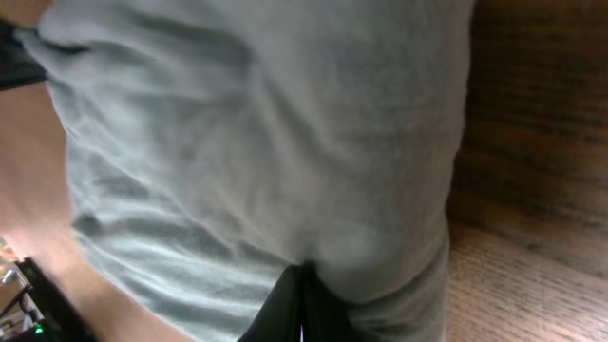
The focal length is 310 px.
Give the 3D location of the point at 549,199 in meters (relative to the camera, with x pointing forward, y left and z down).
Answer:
(0.070, -0.057, 0.007)

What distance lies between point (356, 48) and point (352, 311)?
0.231 ft

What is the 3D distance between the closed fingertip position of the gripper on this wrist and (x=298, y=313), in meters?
0.024

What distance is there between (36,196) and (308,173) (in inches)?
17.72

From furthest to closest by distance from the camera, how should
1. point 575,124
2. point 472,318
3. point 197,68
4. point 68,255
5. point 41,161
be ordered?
point 68,255
point 41,161
point 197,68
point 472,318
point 575,124

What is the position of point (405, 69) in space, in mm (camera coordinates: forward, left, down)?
(73, -25, -24)

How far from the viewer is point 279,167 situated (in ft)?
0.320

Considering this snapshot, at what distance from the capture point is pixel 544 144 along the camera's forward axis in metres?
0.068

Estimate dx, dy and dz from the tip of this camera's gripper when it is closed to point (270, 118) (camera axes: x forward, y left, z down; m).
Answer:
(0.003, 0.010, -0.051)

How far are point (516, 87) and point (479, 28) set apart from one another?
0.016m

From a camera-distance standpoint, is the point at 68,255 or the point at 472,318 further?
the point at 68,255

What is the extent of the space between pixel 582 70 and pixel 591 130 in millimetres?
12

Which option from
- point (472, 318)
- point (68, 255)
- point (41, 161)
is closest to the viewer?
point (472, 318)

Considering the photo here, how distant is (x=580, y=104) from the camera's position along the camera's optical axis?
2.47 inches

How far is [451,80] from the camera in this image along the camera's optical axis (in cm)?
7.2

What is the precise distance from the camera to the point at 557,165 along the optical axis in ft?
0.222

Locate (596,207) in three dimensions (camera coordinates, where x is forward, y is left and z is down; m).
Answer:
(0.066, -0.063, 0.008)

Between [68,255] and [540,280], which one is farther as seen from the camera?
[68,255]

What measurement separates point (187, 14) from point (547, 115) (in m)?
0.111

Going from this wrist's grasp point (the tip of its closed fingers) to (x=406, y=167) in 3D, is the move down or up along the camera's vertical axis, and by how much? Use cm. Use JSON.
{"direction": "up", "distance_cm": 3.5}

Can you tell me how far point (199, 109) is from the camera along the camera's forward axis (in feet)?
0.374

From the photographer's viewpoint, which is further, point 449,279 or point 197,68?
point 197,68

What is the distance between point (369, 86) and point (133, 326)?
1.035 feet

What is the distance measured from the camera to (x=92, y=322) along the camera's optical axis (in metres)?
0.381

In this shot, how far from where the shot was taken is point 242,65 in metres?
0.102

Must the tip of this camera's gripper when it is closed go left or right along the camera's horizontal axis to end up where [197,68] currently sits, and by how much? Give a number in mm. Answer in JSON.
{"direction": "left", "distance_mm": 37}

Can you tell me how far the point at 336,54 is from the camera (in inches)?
3.11
